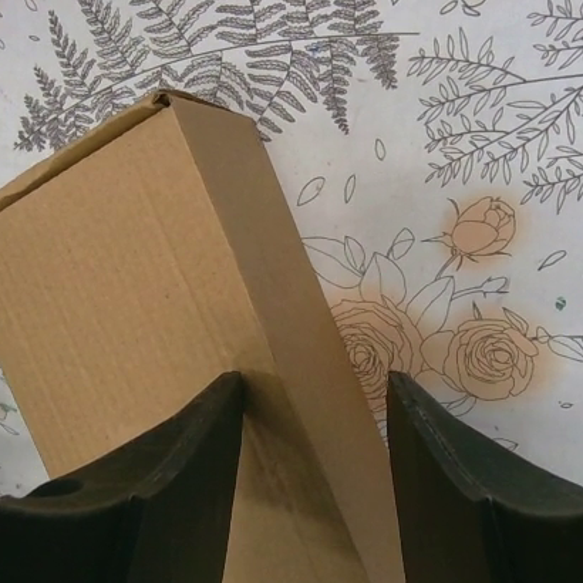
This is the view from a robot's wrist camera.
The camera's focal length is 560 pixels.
Is the box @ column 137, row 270 found on the right side of the jaws from the camera's view? no
